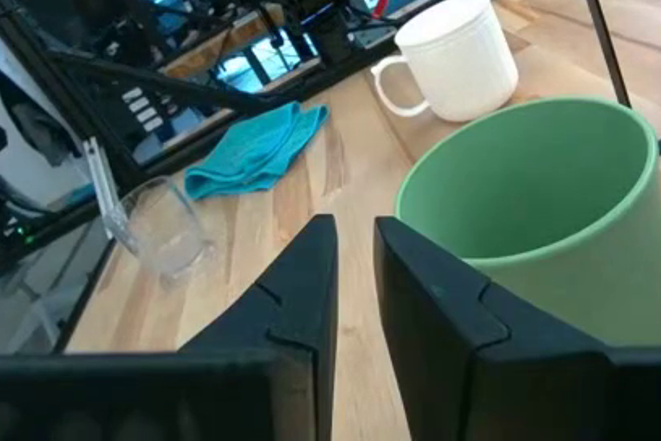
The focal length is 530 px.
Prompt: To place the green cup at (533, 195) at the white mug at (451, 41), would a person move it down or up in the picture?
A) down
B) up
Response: B)

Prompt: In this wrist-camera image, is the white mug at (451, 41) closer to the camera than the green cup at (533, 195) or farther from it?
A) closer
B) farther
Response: B)

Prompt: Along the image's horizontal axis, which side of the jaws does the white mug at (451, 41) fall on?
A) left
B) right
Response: B)

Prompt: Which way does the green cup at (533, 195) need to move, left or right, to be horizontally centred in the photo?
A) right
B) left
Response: B)

